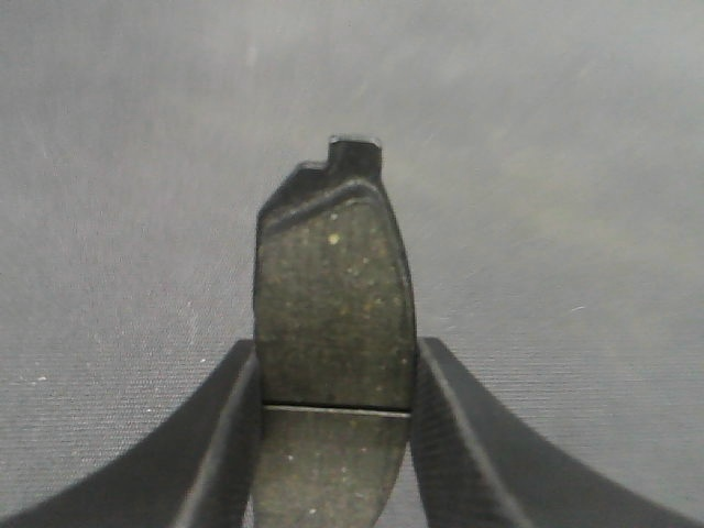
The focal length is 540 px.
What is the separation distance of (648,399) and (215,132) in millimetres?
320

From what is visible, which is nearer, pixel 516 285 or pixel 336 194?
pixel 336 194

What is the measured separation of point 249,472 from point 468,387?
0.04m

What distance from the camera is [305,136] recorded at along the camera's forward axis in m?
0.38

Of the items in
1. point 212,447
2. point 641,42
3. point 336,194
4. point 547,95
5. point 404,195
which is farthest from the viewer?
point 641,42

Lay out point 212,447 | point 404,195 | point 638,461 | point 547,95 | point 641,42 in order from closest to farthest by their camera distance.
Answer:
point 212,447, point 638,461, point 404,195, point 547,95, point 641,42

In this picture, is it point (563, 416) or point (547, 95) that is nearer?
point (563, 416)

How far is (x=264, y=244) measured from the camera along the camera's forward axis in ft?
0.37

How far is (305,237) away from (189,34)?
35.6cm

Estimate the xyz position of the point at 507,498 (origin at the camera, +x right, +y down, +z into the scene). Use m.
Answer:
(0.021, 0.031, 0.066)

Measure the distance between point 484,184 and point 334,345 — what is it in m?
0.29

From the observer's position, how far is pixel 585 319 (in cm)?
34.0

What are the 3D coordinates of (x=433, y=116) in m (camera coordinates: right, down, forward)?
(0.073, -0.093, 0.407)

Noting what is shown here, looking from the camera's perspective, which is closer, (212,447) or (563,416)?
(212,447)

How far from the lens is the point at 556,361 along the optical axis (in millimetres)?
324

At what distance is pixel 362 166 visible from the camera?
0.11 meters

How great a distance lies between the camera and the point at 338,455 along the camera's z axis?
0.12 m

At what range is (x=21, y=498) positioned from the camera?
0.868ft

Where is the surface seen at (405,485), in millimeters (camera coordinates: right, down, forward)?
(35, 125, 277)

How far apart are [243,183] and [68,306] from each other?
126 millimetres

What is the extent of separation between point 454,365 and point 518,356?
0.23 metres

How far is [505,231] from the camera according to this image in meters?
0.36

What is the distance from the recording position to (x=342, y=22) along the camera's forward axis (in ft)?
1.46
